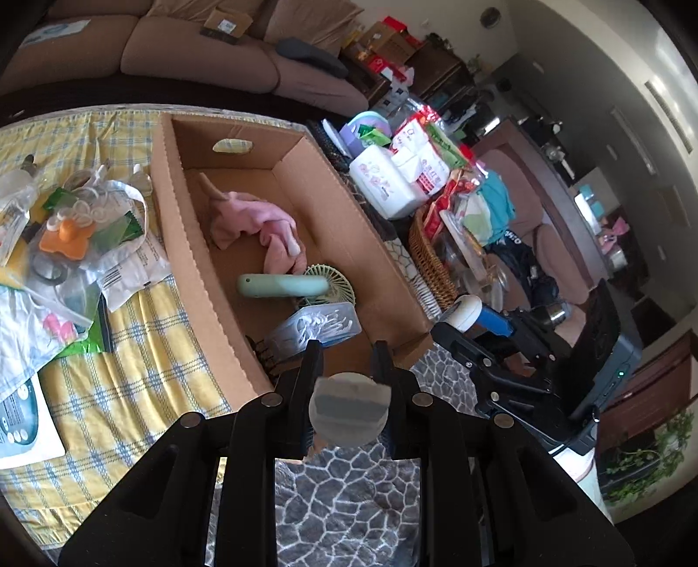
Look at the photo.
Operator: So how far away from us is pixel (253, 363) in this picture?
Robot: approx. 6.4 inches
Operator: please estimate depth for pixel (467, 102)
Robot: approx. 90.9 inches
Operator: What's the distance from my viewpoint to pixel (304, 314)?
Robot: approx. 8.6 inches
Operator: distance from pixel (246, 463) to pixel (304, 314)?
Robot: approx. 6.6 inches
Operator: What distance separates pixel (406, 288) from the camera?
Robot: approx. 12.8 inches
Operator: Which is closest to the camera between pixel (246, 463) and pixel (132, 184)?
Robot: pixel (246, 463)
